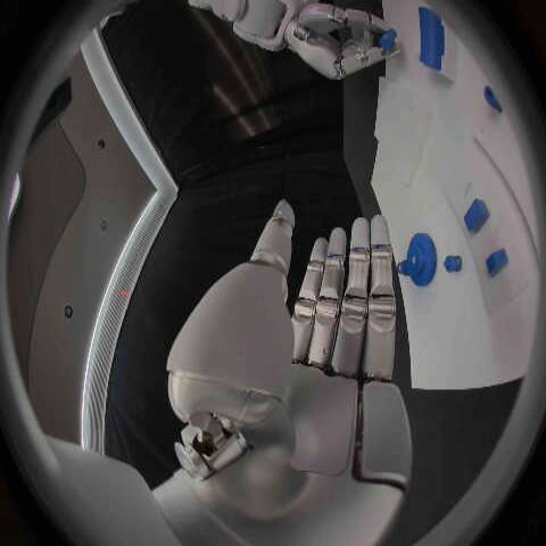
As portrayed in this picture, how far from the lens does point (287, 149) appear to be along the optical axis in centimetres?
114.3

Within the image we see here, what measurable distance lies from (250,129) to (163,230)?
1135 millimetres

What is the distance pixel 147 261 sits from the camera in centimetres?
120.8

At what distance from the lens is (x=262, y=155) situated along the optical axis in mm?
1214

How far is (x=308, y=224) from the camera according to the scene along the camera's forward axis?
880 millimetres

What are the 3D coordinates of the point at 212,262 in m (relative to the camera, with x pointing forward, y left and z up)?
(0.964, 0.410, 0.059)

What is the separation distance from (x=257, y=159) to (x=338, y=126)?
28.36 inches

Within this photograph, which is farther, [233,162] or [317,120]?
[233,162]

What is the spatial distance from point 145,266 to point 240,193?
1091 millimetres

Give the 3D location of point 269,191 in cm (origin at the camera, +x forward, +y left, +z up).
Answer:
(106.8, 4.1, 47.8)

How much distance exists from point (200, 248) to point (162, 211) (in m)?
0.823

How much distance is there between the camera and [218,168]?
1.346m

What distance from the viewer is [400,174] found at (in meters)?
0.190

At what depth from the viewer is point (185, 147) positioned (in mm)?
1179

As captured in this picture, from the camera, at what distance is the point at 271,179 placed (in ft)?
3.663

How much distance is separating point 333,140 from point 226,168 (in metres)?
0.992

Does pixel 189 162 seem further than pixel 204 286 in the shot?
Yes

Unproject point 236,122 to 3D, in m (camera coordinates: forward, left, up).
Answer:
(1.004, 0.312, 0.980)

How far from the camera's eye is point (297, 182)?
103.4 cm

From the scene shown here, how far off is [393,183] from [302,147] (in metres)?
1.121
